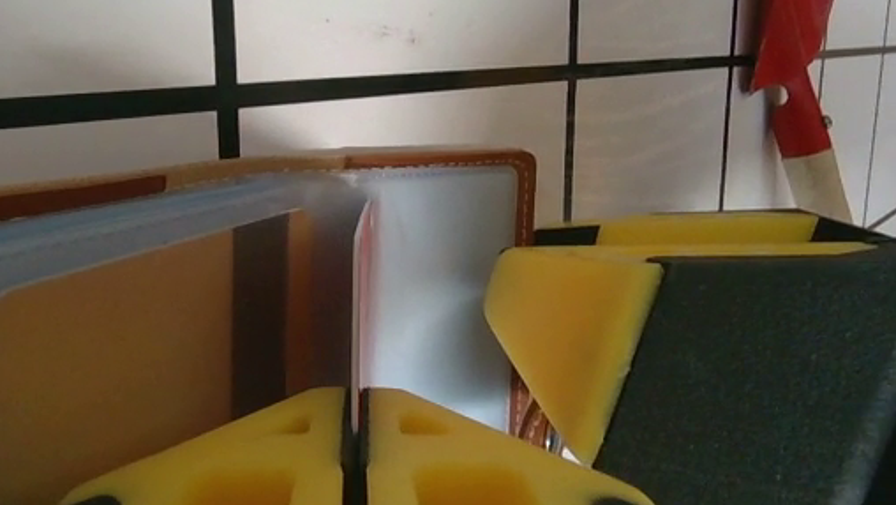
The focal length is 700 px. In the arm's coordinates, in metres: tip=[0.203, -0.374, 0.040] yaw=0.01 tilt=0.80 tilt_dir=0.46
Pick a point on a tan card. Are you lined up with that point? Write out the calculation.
Tan card: at (120, 373)
Going straight down, the gripper lands at: (254, 365)
Error right in the image ≈ -0.023 m
Error up in the image ≈ 0.006 m
Image right, in the arm's axes = (cos(yaw), sin(yaw)) = (cos(0.01), sin(0.01)) = (1.000, 0.010)
Image up, in the arm's axes = (-sin(yaw), cos(yaw)) = (-0.010, 1.000)
Move = error right · image right + error up · image up = -0.023 · (1.000, 0.010) + 0.006 · (-0.010, 1.000) = (-0.023, 0.006) m
New position = tip + move = (0.203, -0.374) + (-0.023, 0.006) = (0.180, -0.368) m
Distance to move = √((-0.023)² + 0.006²) = 0.024 m
Lined up (within 0.02 m)? 0.024 ≥ 0.02, so no
